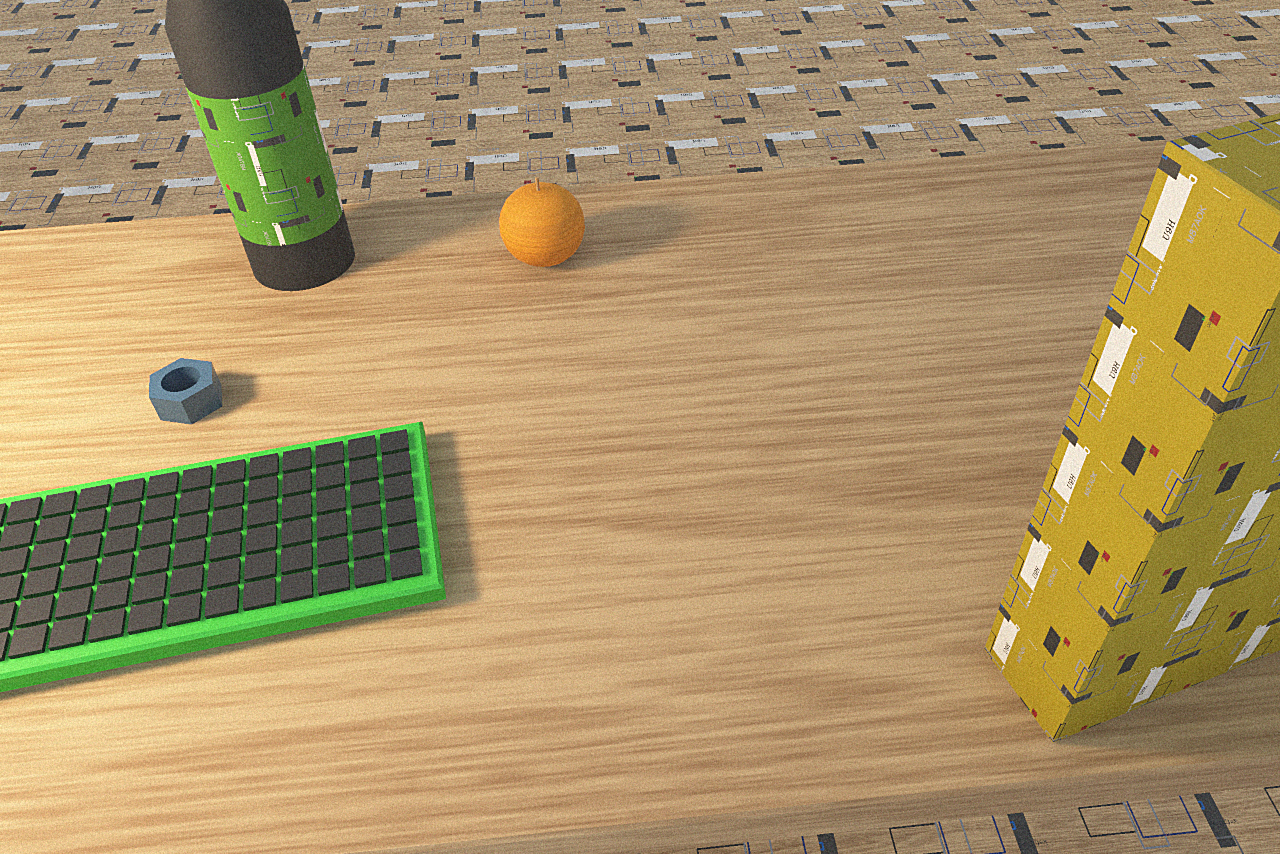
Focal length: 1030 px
The Euclidean distance from the surface at [330, 142] to the nut located at [185, 391] measures 1.75 m.
The surface at [890, 180] lies at roughly 0.83 m from the camera.
Seen from the camera, the nut located at [185, 391] lies at a depth of 0.65 m.
Between the surface at [1042, 697] and the surface at [255, 50], the one that lies farther from the camera is the surface at [255, 50].
